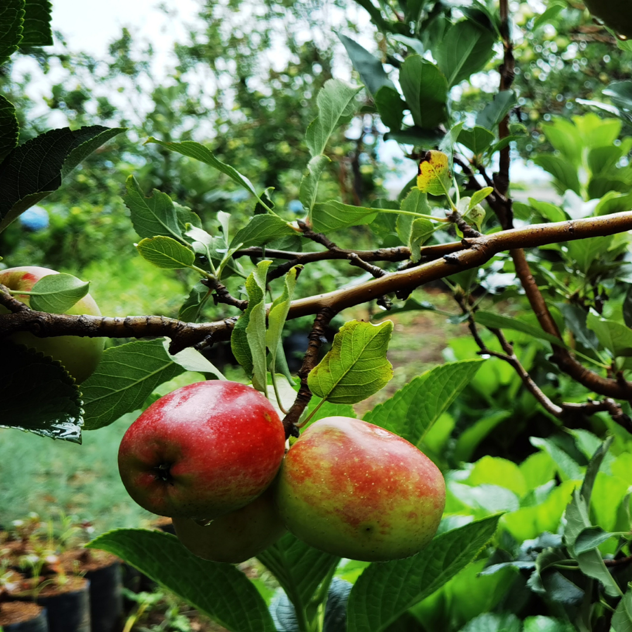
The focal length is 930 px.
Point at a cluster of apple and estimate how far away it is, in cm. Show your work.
Position in the image: (272, 484)
Edge pixels: (120, 449), (442, 509)
Span in the image = sqrt((442 - 120)^2 + (509 - 449)^2) = 328 px
Physical span ≈ 13.3 cm
Depth = focal length * physical span / span in the image = 930 * 13.3 / 328 = 37.7 cm
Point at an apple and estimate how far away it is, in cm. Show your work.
Position in the image: (359, 491)
Edge pixels: (282, 466), (440, 518)
Span in the image = sqrt((440 - 282)^2 + (518 - 466)^2) = 166 px
Physical span ≈ 6.8 cm
Depth = focal length * physical span / span in the image = 930 * 6.8 / 166 = 38.1 cm
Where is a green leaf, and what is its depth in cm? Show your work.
Position in the image: (257, 325)
Edge pixels: (257, 264), (258, 389)
Span in the image = sqrt((258 - 257)^2 + (389 - 264)^2) = 125 px
Physical span ≈ 5.2 cm
Depth = focal length * physical span / span in the image = 930 * 5.2 / 125 = 38.7 cm
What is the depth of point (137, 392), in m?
0.438
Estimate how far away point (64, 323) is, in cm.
37.7
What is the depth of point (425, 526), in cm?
38.8
